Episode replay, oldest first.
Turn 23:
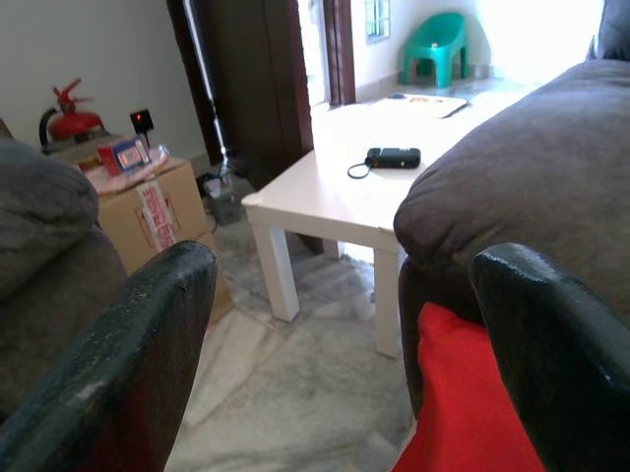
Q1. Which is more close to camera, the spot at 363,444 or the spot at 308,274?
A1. The spot at 363,444.

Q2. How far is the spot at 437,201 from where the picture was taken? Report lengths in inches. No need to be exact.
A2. Approx. 14 inches.

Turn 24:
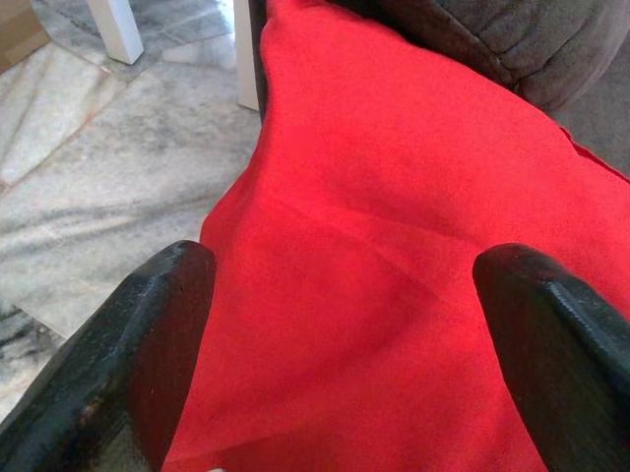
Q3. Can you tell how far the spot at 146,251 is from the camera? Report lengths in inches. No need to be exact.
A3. Approx. 25 inches.

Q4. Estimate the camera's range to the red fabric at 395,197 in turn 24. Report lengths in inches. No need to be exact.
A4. Approx. 9 inches.

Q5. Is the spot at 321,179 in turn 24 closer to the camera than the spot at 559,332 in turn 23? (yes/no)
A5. No.

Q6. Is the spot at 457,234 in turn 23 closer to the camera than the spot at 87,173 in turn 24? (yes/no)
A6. Yes.

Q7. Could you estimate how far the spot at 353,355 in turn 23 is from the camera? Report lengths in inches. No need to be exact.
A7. Approx. 36 inches.

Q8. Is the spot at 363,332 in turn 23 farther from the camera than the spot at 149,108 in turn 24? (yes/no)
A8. Yes.

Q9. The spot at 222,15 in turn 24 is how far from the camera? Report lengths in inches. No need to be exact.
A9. Approx. 35 inches.

